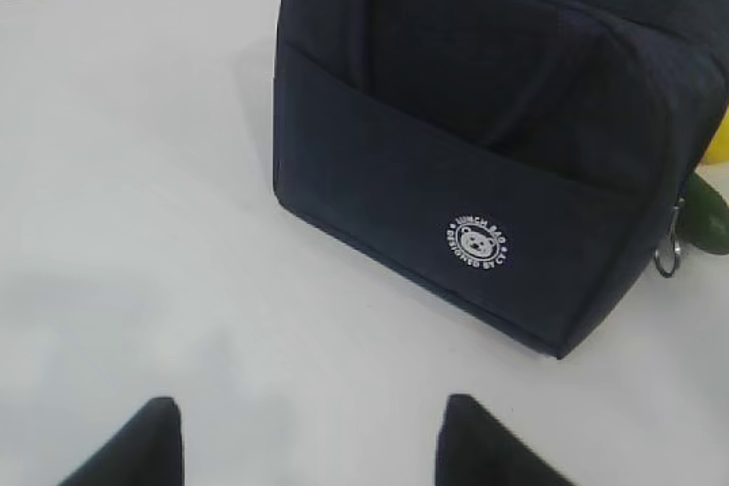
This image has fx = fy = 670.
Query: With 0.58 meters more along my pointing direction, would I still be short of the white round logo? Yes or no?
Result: No
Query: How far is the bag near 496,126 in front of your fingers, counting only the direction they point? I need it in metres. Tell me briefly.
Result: Approximately 0.204 meters.
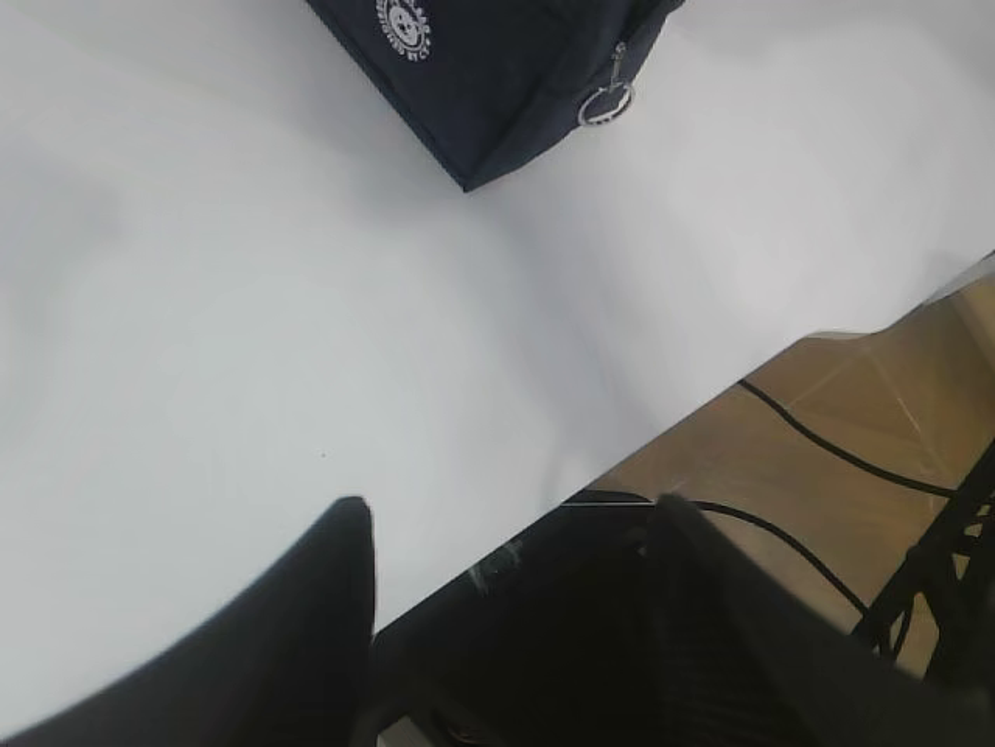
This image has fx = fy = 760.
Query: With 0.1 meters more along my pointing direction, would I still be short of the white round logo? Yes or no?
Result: Yes
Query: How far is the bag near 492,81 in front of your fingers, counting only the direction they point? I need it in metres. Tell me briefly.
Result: Approximately 0.260 meters.
